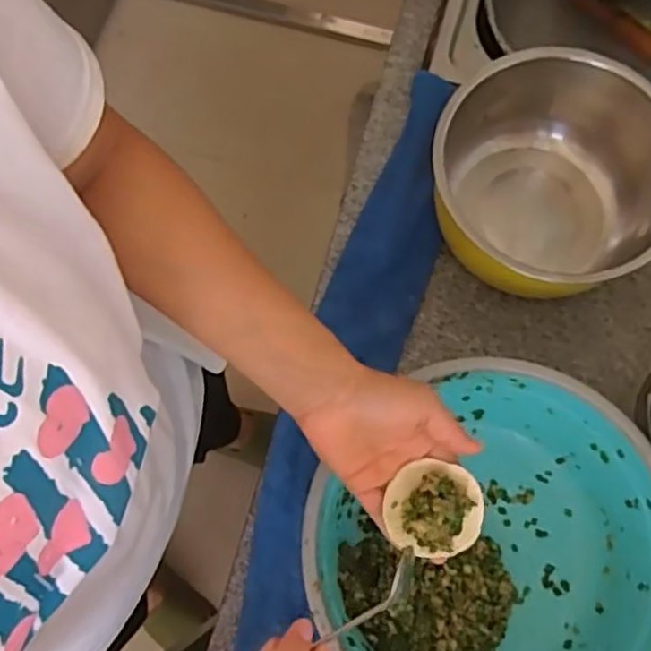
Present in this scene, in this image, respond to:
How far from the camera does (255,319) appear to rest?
1.485ft

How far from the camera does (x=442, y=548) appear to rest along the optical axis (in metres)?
0.485

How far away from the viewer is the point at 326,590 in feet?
1.834

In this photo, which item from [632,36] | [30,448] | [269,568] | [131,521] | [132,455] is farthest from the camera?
[632,36]

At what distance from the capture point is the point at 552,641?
60.5cm

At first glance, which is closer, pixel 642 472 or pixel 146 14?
pixel 642 472

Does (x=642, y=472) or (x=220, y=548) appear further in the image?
(x=220, y=548)

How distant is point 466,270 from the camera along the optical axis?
706 mm

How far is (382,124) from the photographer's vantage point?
77.1 cm

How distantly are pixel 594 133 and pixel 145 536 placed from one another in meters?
0.561

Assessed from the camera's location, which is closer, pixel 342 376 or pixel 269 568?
pixel 342 376

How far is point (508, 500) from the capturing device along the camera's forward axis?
2.124 ft

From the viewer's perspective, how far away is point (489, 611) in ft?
1.893

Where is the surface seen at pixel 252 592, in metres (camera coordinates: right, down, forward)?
(-0.067, 0.243, 0.634)

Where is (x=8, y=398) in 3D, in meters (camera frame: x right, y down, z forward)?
(-0.134, 0.031, 0.297)

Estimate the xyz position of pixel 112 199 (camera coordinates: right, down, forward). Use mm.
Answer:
(-136, -80, 450)

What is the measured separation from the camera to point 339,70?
67.96 inches

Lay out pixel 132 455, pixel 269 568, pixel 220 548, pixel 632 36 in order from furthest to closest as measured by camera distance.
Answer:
pixel 220 548 → pixel 632 36 → pixel 269 568 → pixel 132 455

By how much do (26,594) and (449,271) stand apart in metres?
0.497

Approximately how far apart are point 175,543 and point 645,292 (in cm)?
131.7

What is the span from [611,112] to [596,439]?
31.7 centimetres

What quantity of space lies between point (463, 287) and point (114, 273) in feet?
1.338

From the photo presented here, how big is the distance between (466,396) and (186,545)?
1.241 metres
